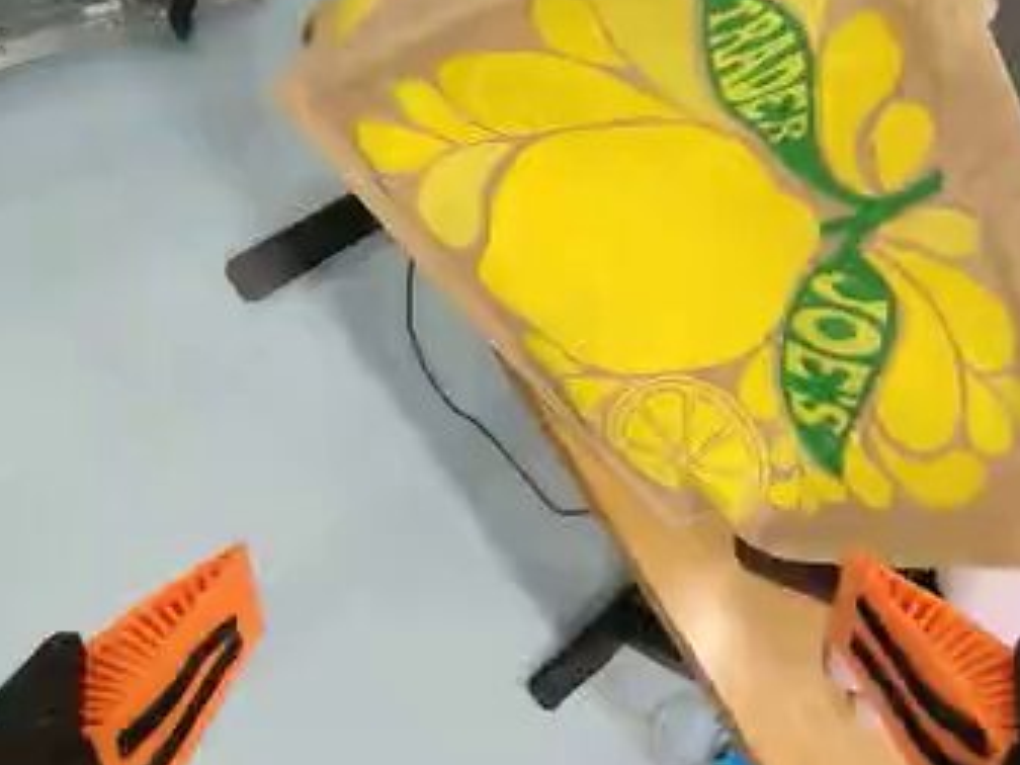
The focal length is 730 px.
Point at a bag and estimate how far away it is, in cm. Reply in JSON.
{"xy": [660, 83], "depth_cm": 33.6}
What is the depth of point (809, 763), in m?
0.683
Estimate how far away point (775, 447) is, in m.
0.463
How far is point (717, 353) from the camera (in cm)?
44.8
